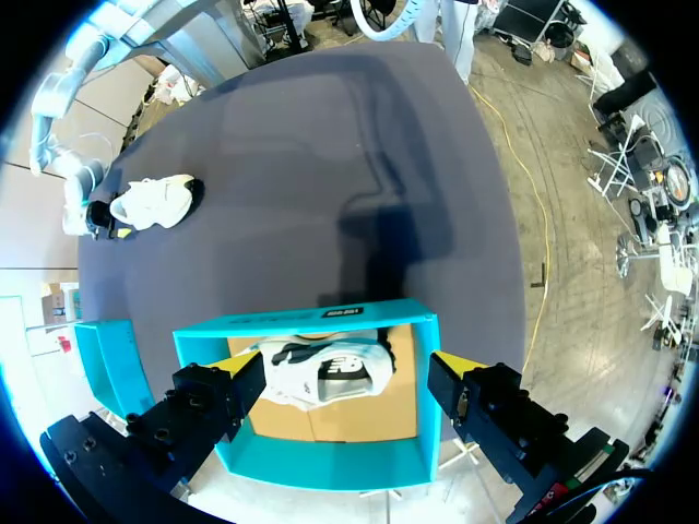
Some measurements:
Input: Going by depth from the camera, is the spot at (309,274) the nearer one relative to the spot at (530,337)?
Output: yes
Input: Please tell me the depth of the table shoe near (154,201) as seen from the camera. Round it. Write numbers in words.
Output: thirty-six centimetres
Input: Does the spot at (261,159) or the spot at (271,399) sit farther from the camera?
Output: the spot at (261,159)
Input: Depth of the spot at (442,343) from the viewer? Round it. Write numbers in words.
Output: thirty-seven centimetres
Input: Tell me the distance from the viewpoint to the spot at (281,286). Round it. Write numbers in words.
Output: forty centimetres
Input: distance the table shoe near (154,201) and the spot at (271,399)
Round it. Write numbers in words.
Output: forty-six centimetres
